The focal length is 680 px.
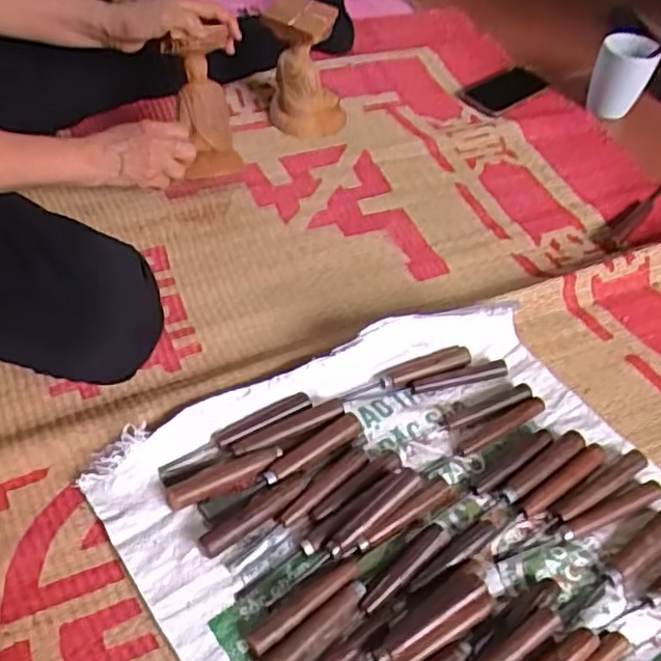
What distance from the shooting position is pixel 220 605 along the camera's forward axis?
1.840 ft

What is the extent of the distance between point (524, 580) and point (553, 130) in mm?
765

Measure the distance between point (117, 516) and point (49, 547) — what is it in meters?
0.064

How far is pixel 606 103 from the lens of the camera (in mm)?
1128

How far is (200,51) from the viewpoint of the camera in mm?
824

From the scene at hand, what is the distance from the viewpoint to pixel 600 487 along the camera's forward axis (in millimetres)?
662

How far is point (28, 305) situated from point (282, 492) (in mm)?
308

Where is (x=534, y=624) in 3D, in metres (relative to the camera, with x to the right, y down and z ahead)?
(0.166, 0.239, 0.555)

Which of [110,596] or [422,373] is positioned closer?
[110,596]

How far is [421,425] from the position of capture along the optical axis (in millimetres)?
705

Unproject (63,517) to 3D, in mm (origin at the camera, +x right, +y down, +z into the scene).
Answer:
(-243, 170, 601)

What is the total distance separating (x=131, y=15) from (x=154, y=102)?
25.7 centimetres

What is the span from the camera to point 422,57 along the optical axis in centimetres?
122.2

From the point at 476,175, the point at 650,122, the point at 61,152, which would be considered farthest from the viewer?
the point at 650,122

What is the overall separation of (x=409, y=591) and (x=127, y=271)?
40.1 centimetres

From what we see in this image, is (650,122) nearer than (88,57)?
No

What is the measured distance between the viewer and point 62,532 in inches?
23.28

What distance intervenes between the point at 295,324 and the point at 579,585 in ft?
1.281

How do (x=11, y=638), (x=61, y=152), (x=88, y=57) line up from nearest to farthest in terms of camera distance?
(x=11, y=638) → (x=61, y=152) → (x=88, y=57)

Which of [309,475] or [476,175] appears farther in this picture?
[476,175]

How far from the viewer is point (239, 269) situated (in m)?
0.839

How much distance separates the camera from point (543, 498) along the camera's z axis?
25.63 inches

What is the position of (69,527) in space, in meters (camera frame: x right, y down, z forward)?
(-0.235, 0.178, 0.595)
